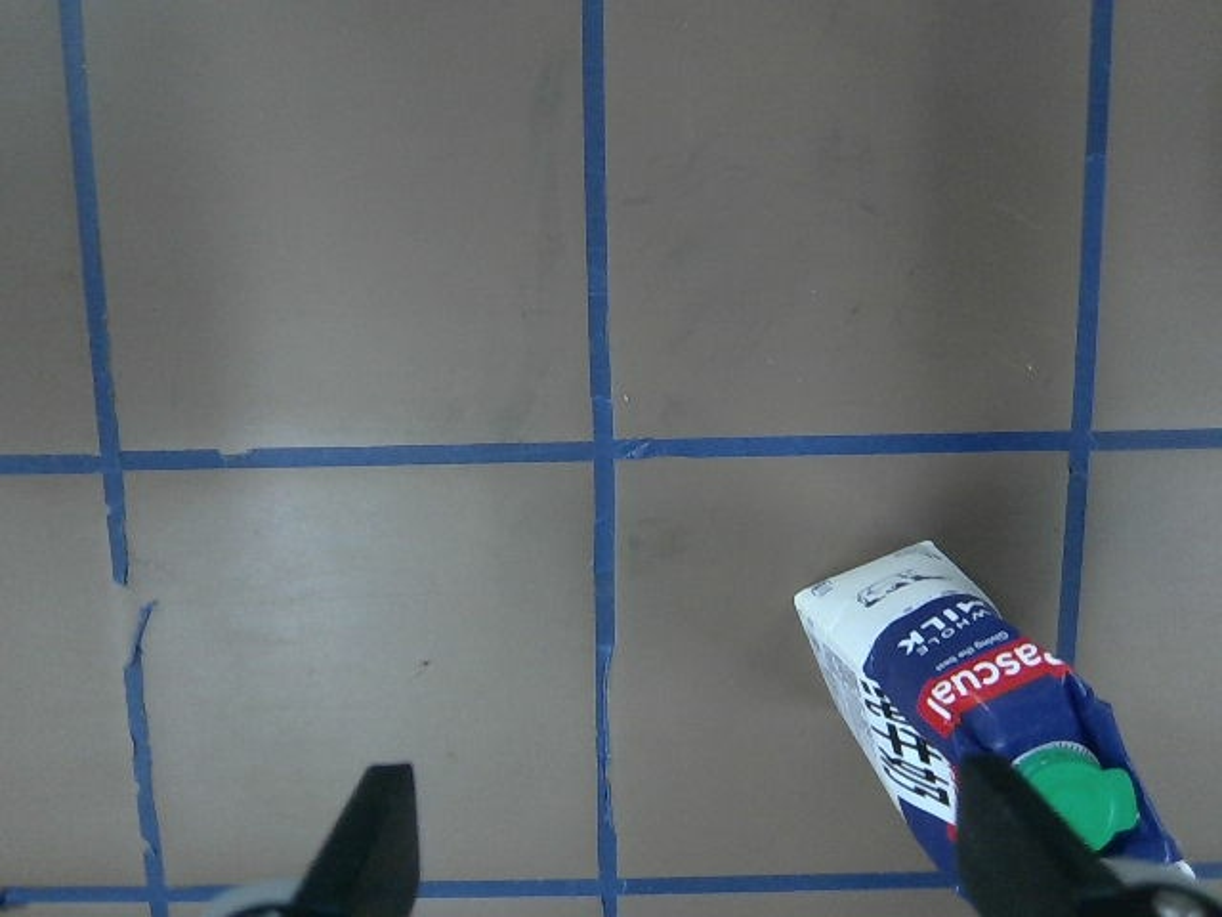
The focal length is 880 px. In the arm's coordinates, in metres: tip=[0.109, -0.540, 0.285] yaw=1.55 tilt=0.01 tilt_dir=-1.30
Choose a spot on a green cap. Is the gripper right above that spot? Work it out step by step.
Green cap: pixel (1093, 797)
Spot straight below the gripper: (645, 520)
Offset right in the picture ~ 0.130 m
Offset up in the picture ~ -0.054 m
Picture right, in the arm's axes = (cos(yaw), sin(yaw)) = (cos(1.55), sin(1.55)) = (0.021, 1.000)
Picture up, in the arm's axes = (-sin(yaw), cos(yaw)) = (-1.000, 0.021)
Move = offset right * picture right + offset up * picture up = 0.130 * (0.021, 1.000) + (-0.054) * (-1.000, 0.021) = (0.057, 0.129) m
Target = tip + move = (0.109, -0.540) + (0.057, 0.129) = (0.166, -0.411) m
Distance to move = sqrt(0.057**2 + 0.129**2) = 0.141 m
Lined up (within 0.02 m)? 0.141 >= 0.02, so no
